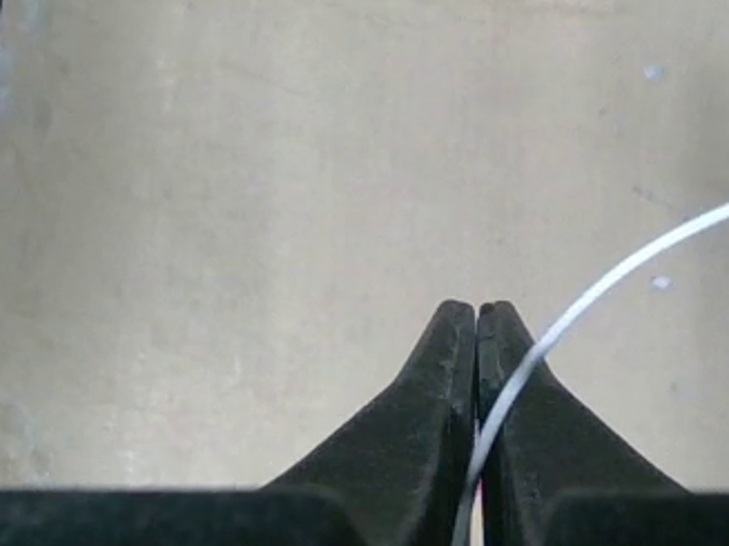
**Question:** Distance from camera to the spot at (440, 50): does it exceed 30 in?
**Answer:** nope

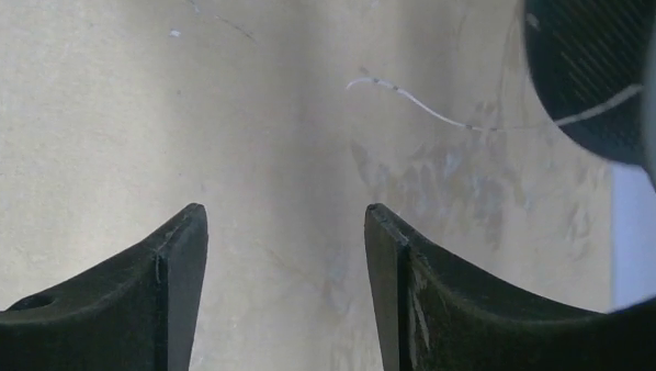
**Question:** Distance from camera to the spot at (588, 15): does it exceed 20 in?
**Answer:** nope

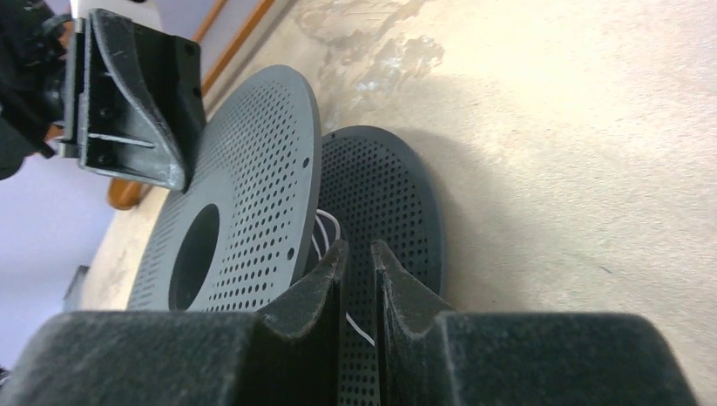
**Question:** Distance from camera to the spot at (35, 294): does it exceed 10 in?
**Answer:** yep

